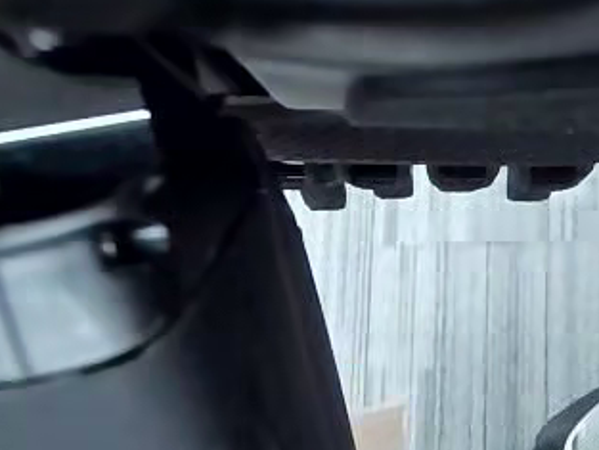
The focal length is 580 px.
From this vantage point, how far off is the spot at (x=561, y=171)? A rough figure will do.
approx. 0.09 meters

How far is the spot at (x=437, y=150) from me, looking through this camera? A rough figure will do.
approx. 0.08 meters

If I drew a straight line from the spot at (x=397, y=223) to the spot at (x=427, y=431), how long would it be? A rough figure will do.
approx. 0.23 meters

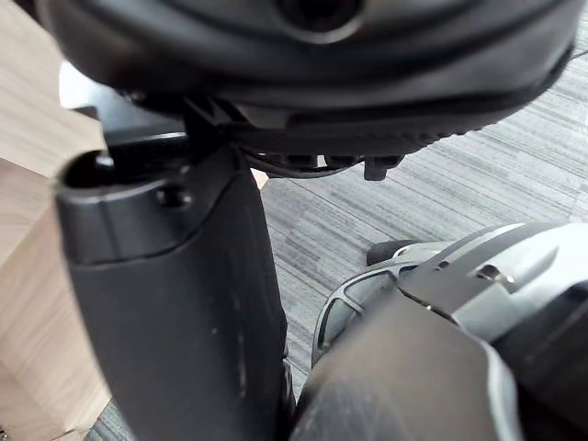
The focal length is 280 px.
From this vantage point, how far off is the spot at (x=523, y=62)? A rough figure will do.
approx. 0.05 meters

How far is the spot at (x=426, y=362) from me, looking through this camera? A rough figure will do.
approx. 0.10 meters

If I drew a straight line from the spot at (x=559, y=404) to the spot at (x=501, y=263), how long would it be? A rough figure will do.
approx. 0.07 meters

